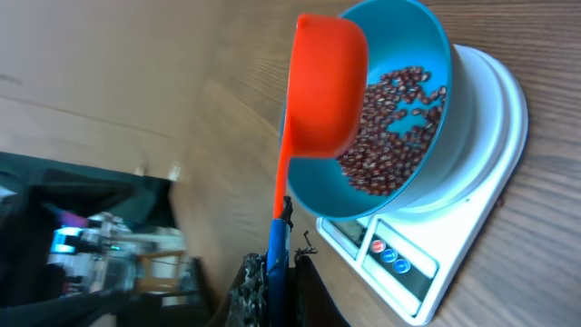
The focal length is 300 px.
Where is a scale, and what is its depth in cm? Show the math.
Pixel: (404, 246)
Opposite edges: (365, 280), (519, 86)
Apparent size = √((519 - 365)² + (280 - 86)²) = 248 px
Real size ≈ 20.3 cm
Depth = focal length × real size / apparent size = 300 × 20.3 / 248 = 24.6 cm
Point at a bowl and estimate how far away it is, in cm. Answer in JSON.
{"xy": [408, 42], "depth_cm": 24.2}
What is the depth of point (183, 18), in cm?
83.9
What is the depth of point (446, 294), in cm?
23.4
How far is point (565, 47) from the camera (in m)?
0.202
